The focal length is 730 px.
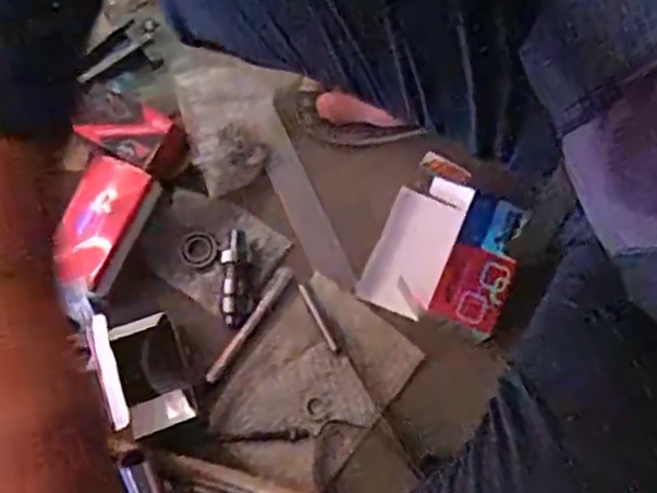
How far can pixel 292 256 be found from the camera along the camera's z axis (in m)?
0.737

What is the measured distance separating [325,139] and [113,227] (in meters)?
0.235

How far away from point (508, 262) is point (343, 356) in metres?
0.181

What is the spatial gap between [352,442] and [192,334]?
0.186 meters

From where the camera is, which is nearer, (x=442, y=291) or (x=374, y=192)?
(x=442, y=291)

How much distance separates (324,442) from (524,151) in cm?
33.8

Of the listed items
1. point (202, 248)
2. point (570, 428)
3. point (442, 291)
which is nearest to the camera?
point (570, 428)

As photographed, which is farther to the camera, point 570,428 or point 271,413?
point 271,413

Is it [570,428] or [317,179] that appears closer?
[570,428]

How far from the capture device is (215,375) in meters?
0.699

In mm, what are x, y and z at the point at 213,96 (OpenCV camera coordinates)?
(-116, -151, 731)

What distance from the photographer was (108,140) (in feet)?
2.299

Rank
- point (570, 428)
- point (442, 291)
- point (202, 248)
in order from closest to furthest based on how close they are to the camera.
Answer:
point (570, 428) < point (442, 291) < point (202, 248)

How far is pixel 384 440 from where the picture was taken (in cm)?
68.7

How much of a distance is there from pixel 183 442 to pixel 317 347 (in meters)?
0.154

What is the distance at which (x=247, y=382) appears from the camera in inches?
27.57

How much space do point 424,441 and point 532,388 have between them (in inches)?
11.93

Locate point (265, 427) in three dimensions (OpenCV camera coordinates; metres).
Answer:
(-0.060, 0.171, 0.690)

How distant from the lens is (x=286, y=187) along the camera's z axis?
75.4 centimetres

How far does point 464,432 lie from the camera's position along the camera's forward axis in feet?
2.243

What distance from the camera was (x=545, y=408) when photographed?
38.5 centimetres

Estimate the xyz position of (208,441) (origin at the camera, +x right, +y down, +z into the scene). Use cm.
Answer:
(-11.2, 18.2, 67.9)

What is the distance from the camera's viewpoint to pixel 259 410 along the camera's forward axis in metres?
0.694
